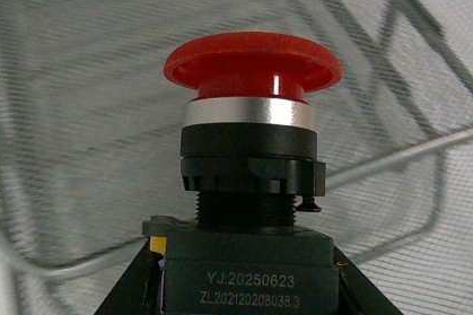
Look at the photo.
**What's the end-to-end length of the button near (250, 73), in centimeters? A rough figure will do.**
3 cm.

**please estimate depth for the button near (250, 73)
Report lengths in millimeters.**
85 mm.

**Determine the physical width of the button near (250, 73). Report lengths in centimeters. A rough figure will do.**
1 cm.

